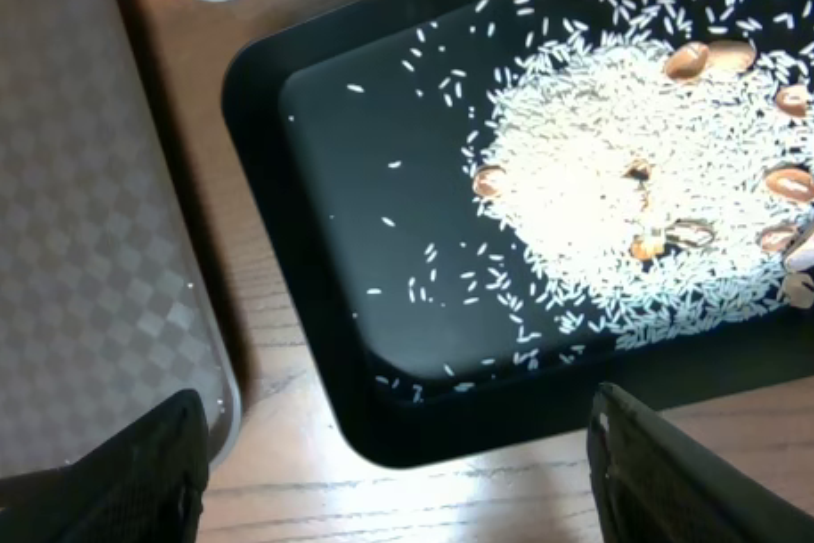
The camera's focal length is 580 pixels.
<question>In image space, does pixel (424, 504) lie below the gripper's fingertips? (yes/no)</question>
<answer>yes</answer>
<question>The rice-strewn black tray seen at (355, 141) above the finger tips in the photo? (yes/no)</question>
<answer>yes</answer>
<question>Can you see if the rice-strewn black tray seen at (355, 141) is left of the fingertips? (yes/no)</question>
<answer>yes</answer>
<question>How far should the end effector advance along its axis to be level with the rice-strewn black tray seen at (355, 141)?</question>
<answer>18.2cm</answer>
